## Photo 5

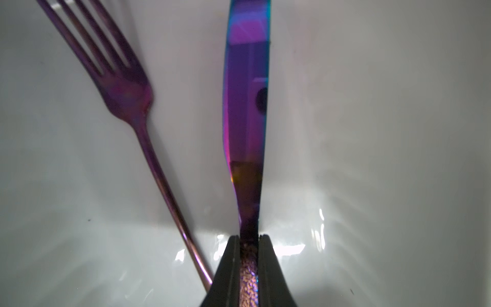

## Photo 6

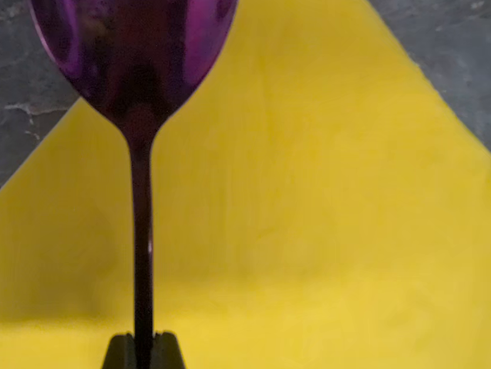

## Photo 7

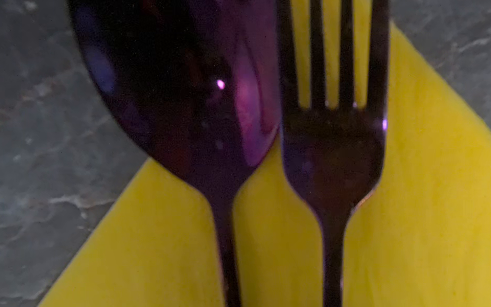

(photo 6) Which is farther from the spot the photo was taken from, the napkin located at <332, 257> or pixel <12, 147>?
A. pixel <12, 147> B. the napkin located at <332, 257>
B.
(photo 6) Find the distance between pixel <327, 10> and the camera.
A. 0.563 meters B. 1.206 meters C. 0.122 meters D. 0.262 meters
C.
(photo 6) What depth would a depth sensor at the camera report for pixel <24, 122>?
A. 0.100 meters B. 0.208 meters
A.
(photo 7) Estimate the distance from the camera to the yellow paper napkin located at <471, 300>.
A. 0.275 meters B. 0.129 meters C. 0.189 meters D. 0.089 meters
D.
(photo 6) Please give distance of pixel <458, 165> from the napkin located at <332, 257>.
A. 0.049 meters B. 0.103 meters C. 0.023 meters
A.
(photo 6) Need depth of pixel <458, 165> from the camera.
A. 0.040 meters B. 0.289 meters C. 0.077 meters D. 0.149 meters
D.
